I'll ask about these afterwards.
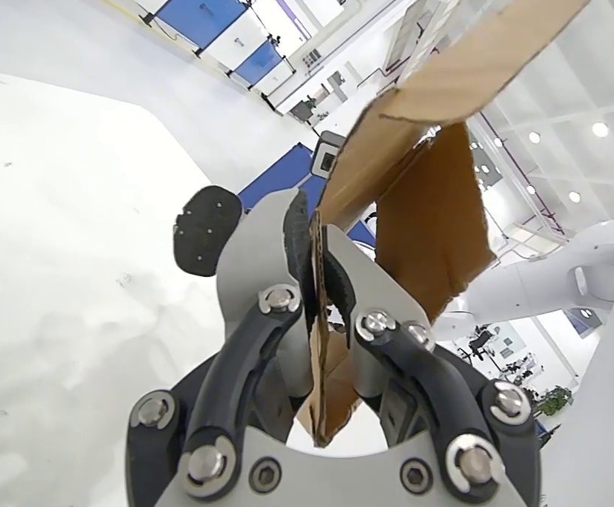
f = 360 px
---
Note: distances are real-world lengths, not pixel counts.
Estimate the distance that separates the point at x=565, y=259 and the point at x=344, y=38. Approximately 6.599 m
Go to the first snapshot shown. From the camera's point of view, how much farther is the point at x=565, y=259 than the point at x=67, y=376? Approximately 0.195 m
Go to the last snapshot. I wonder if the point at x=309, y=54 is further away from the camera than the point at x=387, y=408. Yes
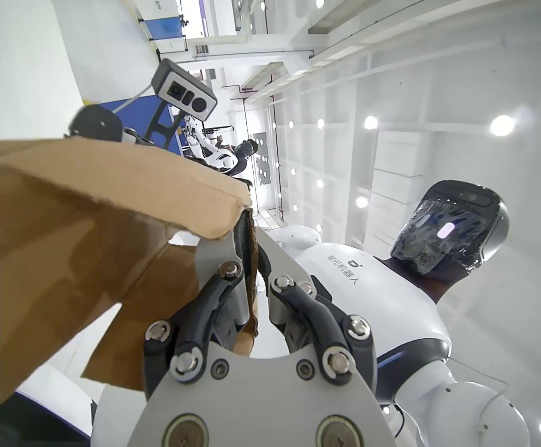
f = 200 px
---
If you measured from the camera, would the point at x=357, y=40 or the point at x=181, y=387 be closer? The point at x=181, y=387
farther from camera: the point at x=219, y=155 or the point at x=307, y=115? The point at x=307, y=115
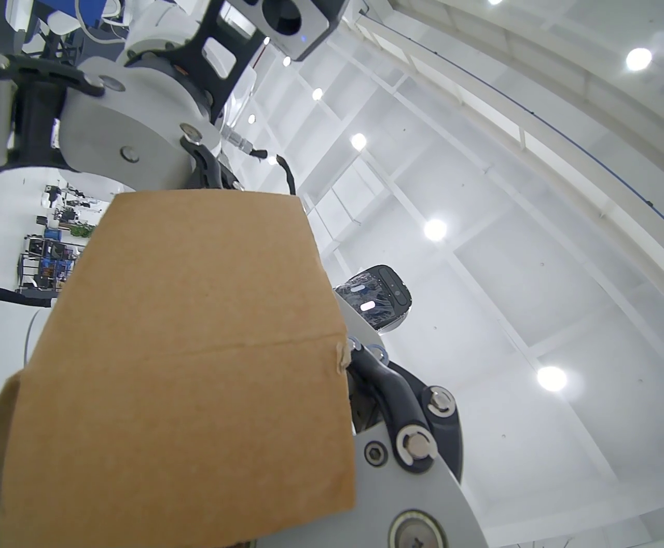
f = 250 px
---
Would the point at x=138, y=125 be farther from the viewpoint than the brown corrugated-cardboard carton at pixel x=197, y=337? Yes
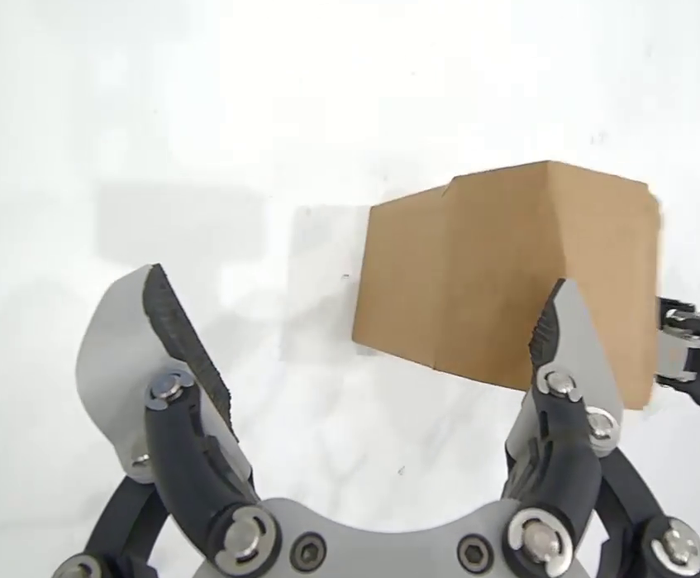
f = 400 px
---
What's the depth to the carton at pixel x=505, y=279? Approximately 0.127 m
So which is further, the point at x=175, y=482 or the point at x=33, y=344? The point at x=33, y=344
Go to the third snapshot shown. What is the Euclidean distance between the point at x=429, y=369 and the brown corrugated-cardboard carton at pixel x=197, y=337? Approximately 5.267 m
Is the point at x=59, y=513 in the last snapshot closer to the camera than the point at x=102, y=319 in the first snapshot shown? Yes
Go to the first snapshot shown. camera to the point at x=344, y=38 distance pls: Approximately 5.915 m
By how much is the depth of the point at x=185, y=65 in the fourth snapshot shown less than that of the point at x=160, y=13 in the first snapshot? 3.724 m
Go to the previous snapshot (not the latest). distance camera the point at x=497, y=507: Approximately 3.875 m
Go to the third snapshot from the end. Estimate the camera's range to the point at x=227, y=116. Approximately 7.179 m
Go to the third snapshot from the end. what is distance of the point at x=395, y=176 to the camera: Approximately 5.247 m
